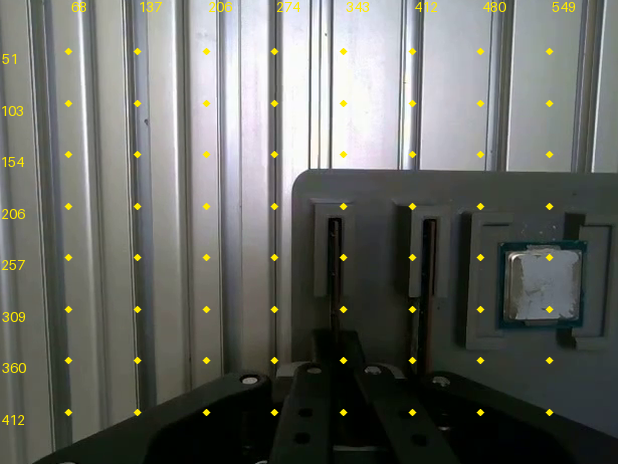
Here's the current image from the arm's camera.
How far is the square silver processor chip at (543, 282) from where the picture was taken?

16.0 cm.

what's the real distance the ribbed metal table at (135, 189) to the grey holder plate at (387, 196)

10.9 cm.

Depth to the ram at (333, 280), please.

15.1 cm.

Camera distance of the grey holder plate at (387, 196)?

16.6 cm.

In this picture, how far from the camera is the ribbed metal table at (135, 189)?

17.3 cm.

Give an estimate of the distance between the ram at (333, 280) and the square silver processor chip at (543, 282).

8.6 cm.

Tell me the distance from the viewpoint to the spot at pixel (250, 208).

17.5 cm.

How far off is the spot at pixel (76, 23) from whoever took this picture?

16.6 cm.

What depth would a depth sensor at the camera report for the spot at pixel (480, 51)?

17.1 cm.

